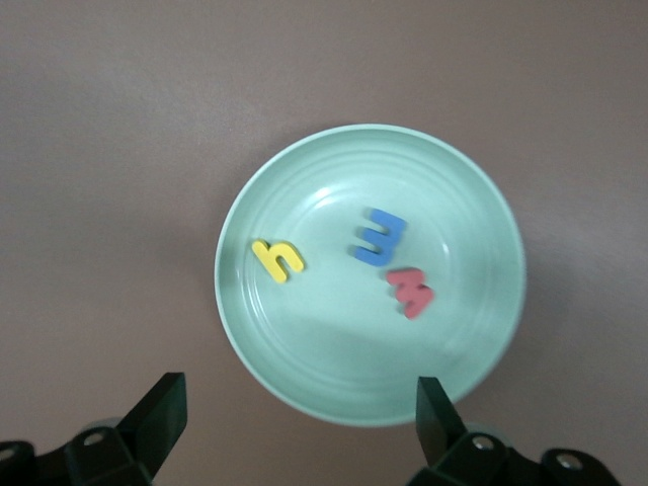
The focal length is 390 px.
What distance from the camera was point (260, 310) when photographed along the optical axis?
278 millimetres

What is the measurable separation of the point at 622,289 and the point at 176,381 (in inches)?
11.52

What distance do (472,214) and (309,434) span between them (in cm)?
20.4

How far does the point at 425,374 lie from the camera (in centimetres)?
27.5

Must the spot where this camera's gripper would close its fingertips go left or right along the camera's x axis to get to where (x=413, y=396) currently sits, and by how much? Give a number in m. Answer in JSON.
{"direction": "right", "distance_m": 0.070}

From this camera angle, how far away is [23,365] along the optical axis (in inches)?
11.92

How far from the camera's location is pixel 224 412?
0.990 ft

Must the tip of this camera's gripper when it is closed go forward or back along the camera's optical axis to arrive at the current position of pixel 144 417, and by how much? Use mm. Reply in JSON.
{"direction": "back", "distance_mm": 47}

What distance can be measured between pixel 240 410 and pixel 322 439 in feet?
0.22

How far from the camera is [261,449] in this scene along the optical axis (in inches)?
12.02

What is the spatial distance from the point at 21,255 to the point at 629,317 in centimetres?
44.3

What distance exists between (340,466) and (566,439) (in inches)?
6.76

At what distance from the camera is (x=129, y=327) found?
0.29 m

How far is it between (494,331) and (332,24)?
0.23m

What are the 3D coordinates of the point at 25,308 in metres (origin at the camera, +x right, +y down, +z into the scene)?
(-0.229, 0.046, 0.295)

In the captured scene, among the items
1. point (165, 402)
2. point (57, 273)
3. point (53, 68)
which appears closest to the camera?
point (165, 402)

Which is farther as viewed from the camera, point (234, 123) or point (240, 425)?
point (240, 425)

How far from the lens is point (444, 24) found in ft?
0.82

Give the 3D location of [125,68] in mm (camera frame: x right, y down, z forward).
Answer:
(-137, -122, 264)

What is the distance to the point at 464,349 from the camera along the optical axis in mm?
268

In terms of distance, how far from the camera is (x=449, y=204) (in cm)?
26.0

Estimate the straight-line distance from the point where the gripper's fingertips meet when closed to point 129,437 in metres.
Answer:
0.07

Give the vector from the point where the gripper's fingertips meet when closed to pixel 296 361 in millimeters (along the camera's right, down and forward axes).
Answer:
(-12, 20, 118)

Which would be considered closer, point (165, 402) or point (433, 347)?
point (165, 402)

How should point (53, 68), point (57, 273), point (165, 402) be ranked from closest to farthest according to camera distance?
1. point (165, 402)
2. point (53, 68)
3. point (57, 273)

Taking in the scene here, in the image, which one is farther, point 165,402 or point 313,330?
point 313,330

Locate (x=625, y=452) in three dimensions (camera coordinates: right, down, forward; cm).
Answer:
(22.2, 15.3, 29.1)
